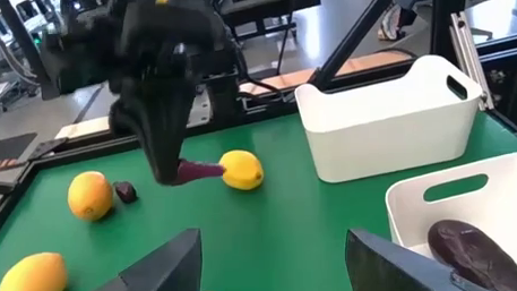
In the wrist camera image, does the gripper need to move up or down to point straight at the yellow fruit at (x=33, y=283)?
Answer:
down
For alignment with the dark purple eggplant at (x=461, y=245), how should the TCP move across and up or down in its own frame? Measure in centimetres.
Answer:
right 16.5 cm / down 8.9 cm
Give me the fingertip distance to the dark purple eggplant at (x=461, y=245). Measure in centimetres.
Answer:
approximately 25.0 cm
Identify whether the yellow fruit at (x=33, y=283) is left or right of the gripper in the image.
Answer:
left
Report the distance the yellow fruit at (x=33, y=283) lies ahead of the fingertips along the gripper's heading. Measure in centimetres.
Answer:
approximately 22.1 cm
